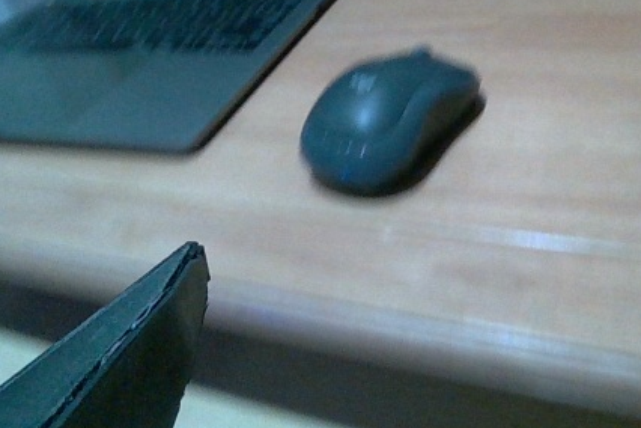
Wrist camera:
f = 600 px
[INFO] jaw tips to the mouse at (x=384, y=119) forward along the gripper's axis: 145 mm
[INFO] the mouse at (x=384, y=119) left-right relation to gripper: Left
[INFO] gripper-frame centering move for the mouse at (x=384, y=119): Left: 14 mm, down: 52 mm
